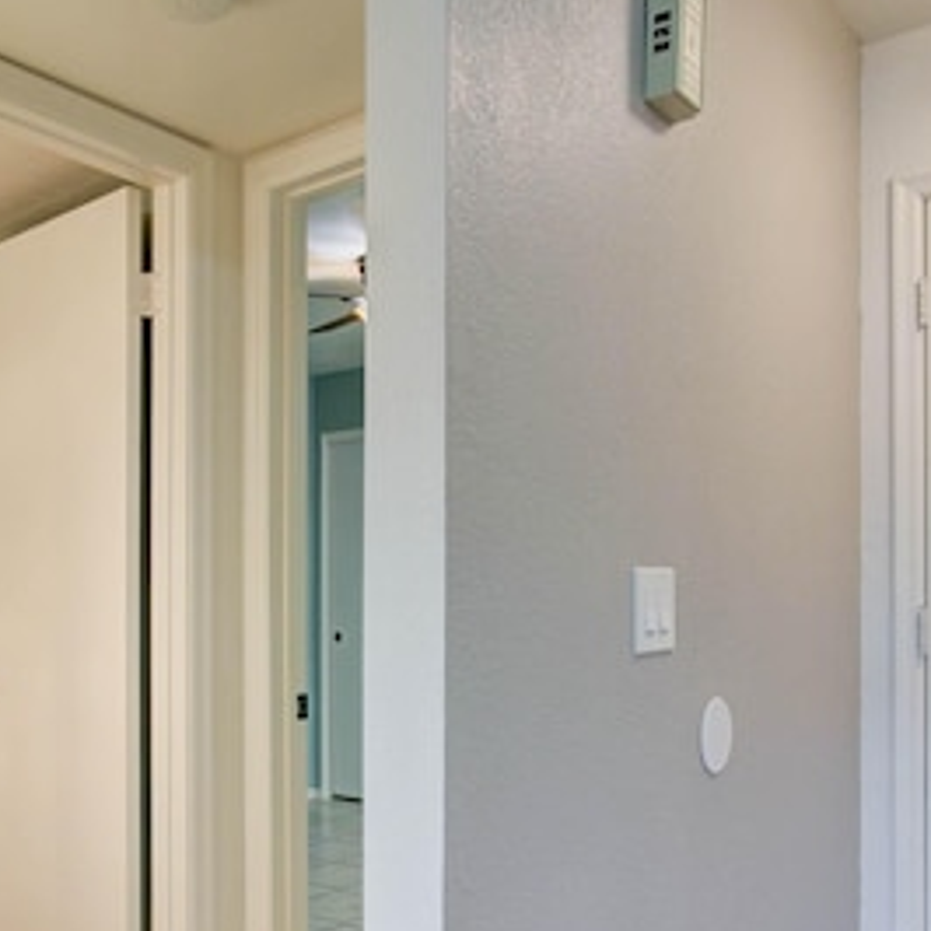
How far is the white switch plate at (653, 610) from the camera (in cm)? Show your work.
Edge pixels: (653, 566), (654, 655)
Real size ≈ 12.9 cm
Apparent size = √((654 - 653)² + (655 - 566)²) = 89 px
Focal length ≈ 1030 px
Distance = focal length × real size / apparent size = 1030 × 12.9 / 89 = 149.3 cm
